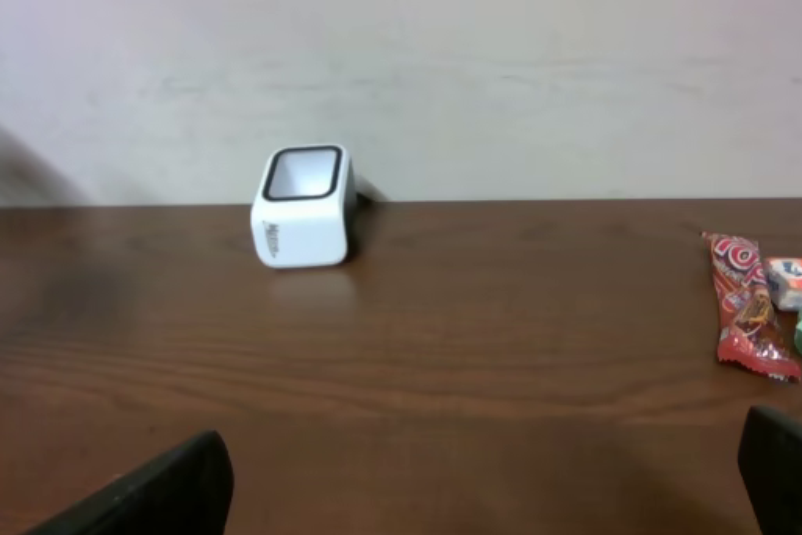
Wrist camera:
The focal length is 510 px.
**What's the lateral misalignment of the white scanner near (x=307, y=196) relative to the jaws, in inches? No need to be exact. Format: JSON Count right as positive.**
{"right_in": -6}

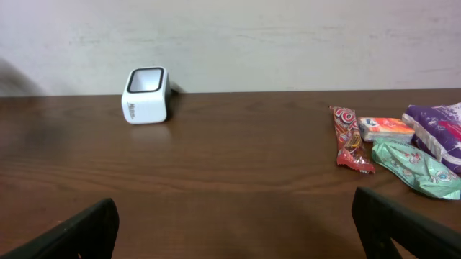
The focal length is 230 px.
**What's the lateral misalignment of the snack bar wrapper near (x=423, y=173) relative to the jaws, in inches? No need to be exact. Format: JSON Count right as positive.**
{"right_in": 10}

